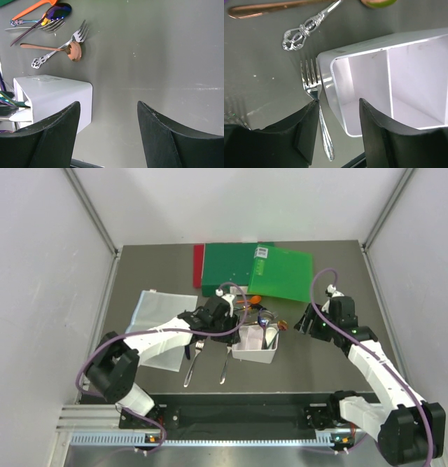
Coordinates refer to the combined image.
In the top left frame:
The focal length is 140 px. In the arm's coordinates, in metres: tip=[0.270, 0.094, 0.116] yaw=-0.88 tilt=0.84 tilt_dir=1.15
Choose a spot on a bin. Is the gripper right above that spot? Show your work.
Bin: at (60, 93)
Going straight down, the gripper lands at: (135, 89)
Offset right in the image ≈ -0.091 m
Offset up in the image ≈ 0.000 m
Image right, in the arm's axes = (cos(yaw), sin(yaw)) = (cos(-0.88), sin(-0.88)) = (0.637, -0.771)
Image up, in the arm's axes = (-sin(yaw), cos(yaw)) = (0.771, 0.637)
Move = offset right × image right + offset up × image up = -0.091 × (0.637, -0.771) + 0.000 × (0.771, 0.637) = (-0.058, 0.070) m
Goal = tip + move = (0.270, 0.094) + (-0.058, 0.070) = (0.212, 0.164) m
Distance to move = √((-0.058)² + 0.070²) = 0.091 m
Lined up (within 0.02 m)? 0.091 ≥ 0.02, so no
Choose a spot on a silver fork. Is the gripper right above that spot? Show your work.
Silver fork: at (79, 35)
Going straight down, the gripper lands at: (135, 89)
Offset right in the image ≈ -0.111 m
Offset up in the image ≈ 0.100 m
Image right, in the arm's axes = (cos(yaw), sin(yaw)) = (cos(-0.88), sin(-0.88)) = (0.637, -0.771)
Image up, in the arm's axes = (-sin(yaw), cos(yaw)) = (0.771, 0.637)
Move = offset right × image right + offset up × image up = -0.111 × (0.637, -0.771) + 0.100 × (0.771, 0.637) = (0.006, 0.149) m
Goal = tip + move = (0.270, 0.094) + (0.006, 0.149) = (0.276, 0.243) m
Distance to move = √(0.006² + 0.149²) = 0.149 m
Lined up (within 0.02 m)? 0.149 ≥ 0.02, so no
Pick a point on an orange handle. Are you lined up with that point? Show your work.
Orange handle: at (28, 10)
Going straight down, the gripper lands at: (135, 89)
Offset right in the image ≈ -0.250 m
Offset up in the image ≈ 0.164 m
Image right, in the arm's axes = (cos(yaw), sin(yaw)) = (cos(-0.88), sin(-0.88)) = (0.637, -0.771)
Image up, in the arm's axes = (-sin(yaw), cos(yaw)) = (0.771, 0.637)
Move = offset right × image right + offset up × image up = -0.250 × (0.637, -0.771) + 0.164 × (0.771, 0.637) = (-0.033, 0.297) m
Goal = tip + move = (0.270, 0.094) + (-0.033, 0.297) = (0.237, 0.391) m
Distance to move = √((-0.033)² + 0.297²) = 0.299 m
Lined up (within 0.02 m)? 0.299 ≥ 0.02, so no
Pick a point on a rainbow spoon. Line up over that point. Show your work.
Rainbow spoon: at (57, 12)
Going straight down, the gripper lands at: (135, 89)
Offset right in the image ≈ -0.154 m
Offset up in the image ≈ 0.144 m
Image right, in the arm's axes = (cos(yaw), sin(yaw)) = (cos(-0.88), sin(-0.88)) = (0.637, -0.771)
Image up, in the arm's axes = (-sin(yaw), cos(yaw)) = (0.771, 0.637)
Move = offset right × image right + offset up × image up = -0.154 × (0.637, -0.771) + 0.144 × (0.771, 0.637) = (0.013, 0.210) m
Goal = tip + move = (0.270, 0.094) + (0.013, 0.210) = (0.283, 0.304) m
Distance to move = √(0.013² + 0.210²) = 0.210 m
Lined up to begin with (within 0.02 m)? 0.210 ≥ 0.02, so no
